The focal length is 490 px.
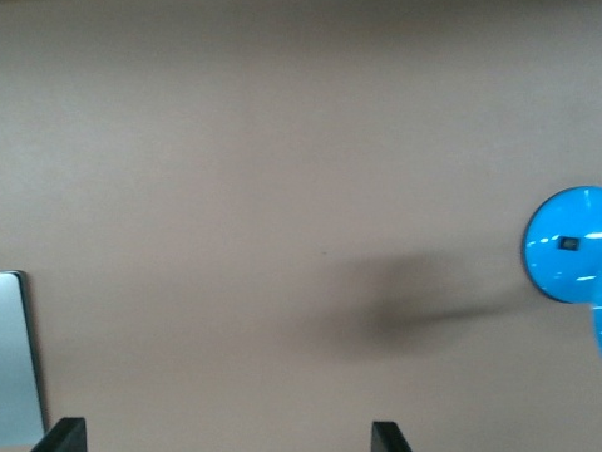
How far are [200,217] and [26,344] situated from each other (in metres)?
0.25

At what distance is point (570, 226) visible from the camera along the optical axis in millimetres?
596

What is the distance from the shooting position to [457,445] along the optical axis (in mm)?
614

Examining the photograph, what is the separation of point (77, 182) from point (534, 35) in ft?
1.81

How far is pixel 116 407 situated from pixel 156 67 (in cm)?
40.4

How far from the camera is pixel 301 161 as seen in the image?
56.9 cm

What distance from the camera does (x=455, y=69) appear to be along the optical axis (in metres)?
0.58

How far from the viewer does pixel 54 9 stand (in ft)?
1.74

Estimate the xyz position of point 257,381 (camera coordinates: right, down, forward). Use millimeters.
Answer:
(-53, 189, 580)

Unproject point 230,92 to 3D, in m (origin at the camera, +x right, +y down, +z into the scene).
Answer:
(-0.081, -0.151, 0.555)

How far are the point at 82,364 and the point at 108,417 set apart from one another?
73mm

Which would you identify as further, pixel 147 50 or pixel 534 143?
pixel 534 143

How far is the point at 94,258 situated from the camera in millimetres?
549

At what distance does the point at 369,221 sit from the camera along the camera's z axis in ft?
1.91

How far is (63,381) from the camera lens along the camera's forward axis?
0.55 m

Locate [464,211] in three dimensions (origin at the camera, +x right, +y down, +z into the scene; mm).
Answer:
(194, -16, 595)

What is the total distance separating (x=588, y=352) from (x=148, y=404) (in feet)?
1.81

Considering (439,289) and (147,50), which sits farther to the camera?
(439,289)

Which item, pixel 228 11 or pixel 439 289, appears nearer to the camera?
pixel 228 11

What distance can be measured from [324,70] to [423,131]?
13.4 centimetres

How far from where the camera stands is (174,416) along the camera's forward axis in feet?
1.88
